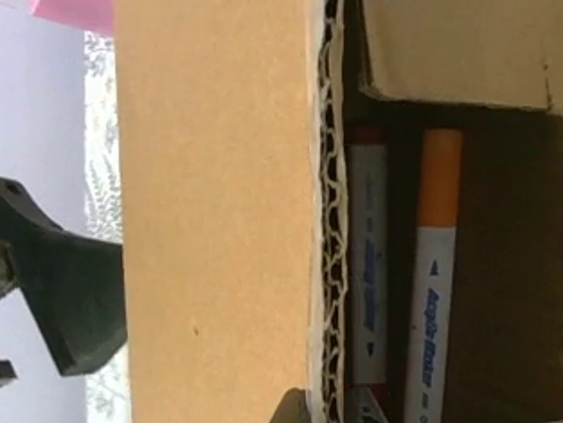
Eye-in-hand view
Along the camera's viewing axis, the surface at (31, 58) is 696 millimetres out.
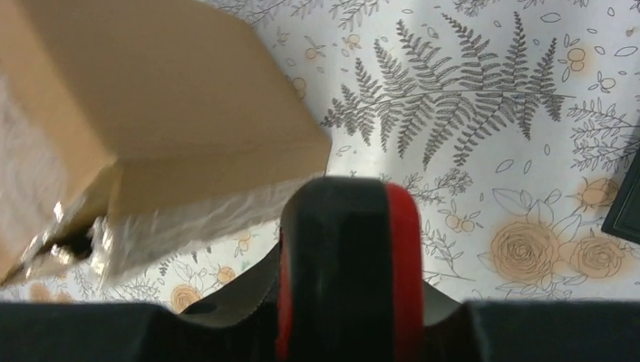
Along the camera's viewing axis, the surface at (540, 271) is 247 millimetres out.
